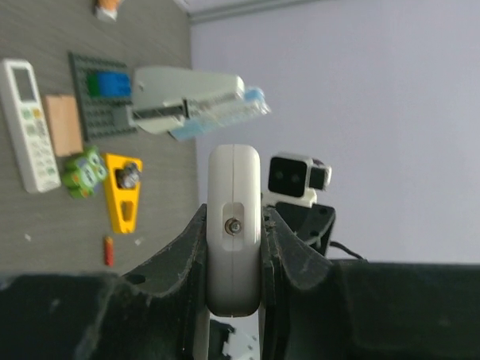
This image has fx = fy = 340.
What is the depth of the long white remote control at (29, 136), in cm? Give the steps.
Real span ≈ 15.1 cm
Edges: (10, 59), (43, 191)
Span in pixels = √((43 - 10)² + (191 - 59)²) = 136 px
Depth = focal length · real span / span in pixels = 340 · 15.1 / 136 = 37.8 cm
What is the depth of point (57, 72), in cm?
46.0
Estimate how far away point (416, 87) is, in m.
0.82
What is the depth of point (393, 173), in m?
0.83
